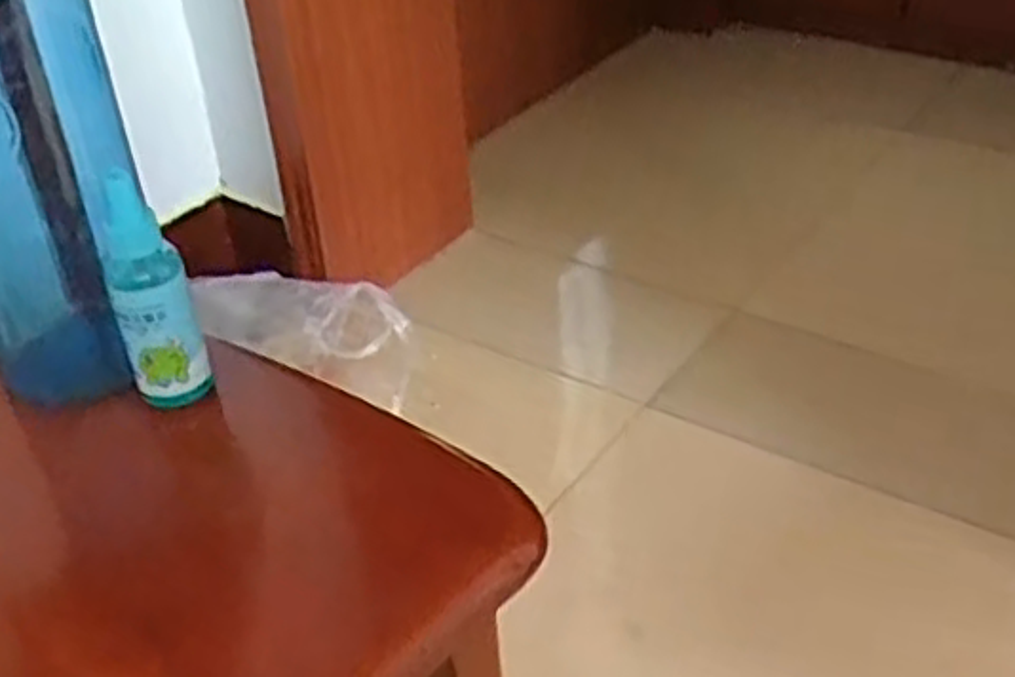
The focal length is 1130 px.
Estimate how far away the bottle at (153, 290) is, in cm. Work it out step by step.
Edge pixels: (113, 169), (183, 406)
True span ~ 13.3 cm
Span in pixels = sqrt((183 - 113)**2 + (406 - 169)**2) = 247 px
Distance from the camera = focal length * true span / span in pixels = 1130 * 13.3 / 247 = 60.8 cm
